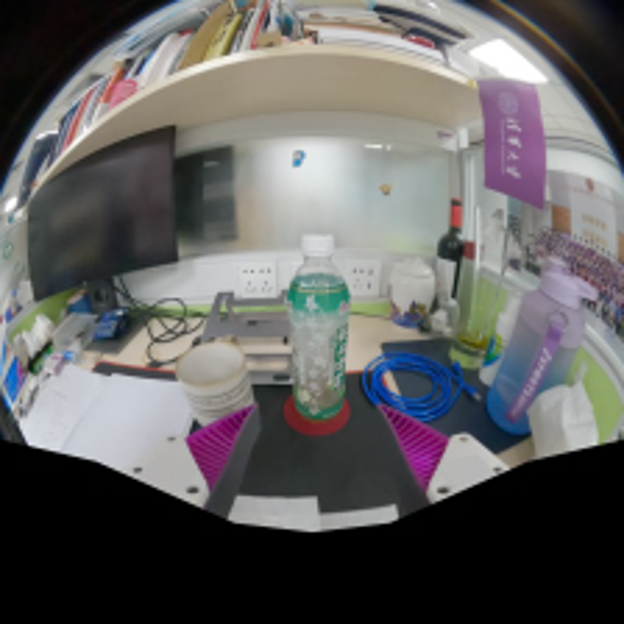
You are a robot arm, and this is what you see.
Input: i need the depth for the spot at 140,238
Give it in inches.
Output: 16.3 in
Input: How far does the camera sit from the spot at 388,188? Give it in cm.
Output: 47.4 cm
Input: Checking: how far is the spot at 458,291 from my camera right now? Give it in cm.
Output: 43.9 cm
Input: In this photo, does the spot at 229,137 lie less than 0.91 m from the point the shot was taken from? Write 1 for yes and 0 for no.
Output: 1
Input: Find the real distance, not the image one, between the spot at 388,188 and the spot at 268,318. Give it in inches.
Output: 15.2 in
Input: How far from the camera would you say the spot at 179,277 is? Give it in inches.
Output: 20.7 in
